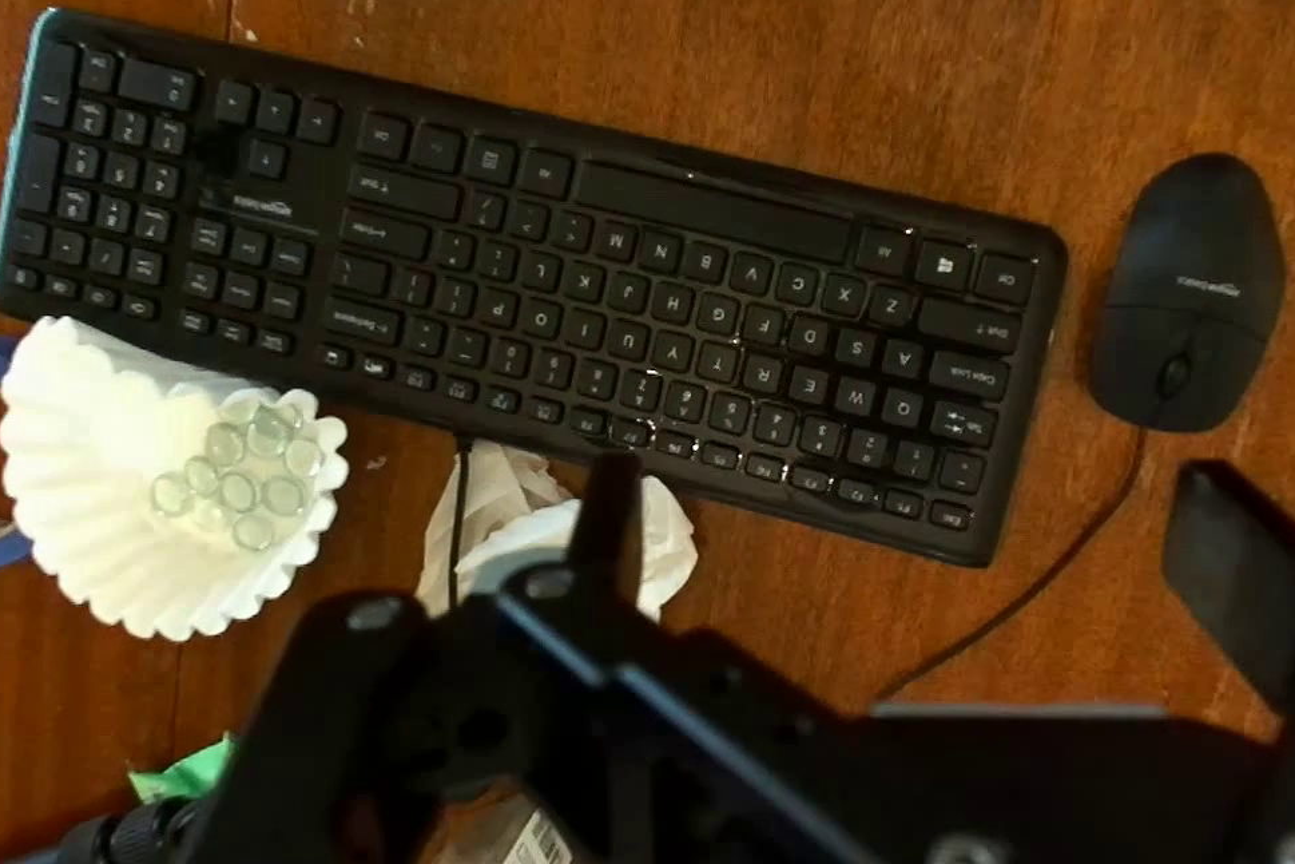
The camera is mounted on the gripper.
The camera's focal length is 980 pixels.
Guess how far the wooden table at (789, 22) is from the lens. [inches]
15.5 in
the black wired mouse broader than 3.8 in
No
